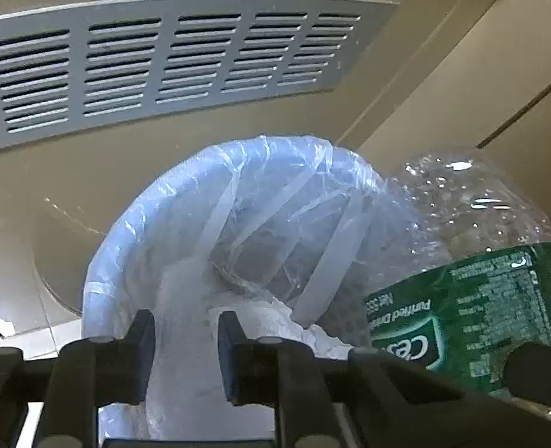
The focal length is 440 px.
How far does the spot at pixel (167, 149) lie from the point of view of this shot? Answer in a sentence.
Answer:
That's 26.1 cm.
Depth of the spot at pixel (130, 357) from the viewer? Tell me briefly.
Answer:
9.9 cm or so.
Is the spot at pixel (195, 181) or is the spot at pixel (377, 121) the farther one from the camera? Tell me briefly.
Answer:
The spot at pixel (377, 121), I'd say.
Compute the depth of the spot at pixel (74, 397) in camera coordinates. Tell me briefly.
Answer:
7.0 cm, roughly.
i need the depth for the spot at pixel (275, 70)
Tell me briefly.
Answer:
Somewhere near 23.3 cm.
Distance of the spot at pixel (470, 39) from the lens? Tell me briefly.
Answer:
Roughly 28.9 cm.
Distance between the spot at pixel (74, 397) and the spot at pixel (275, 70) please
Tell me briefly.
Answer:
20.3 cm
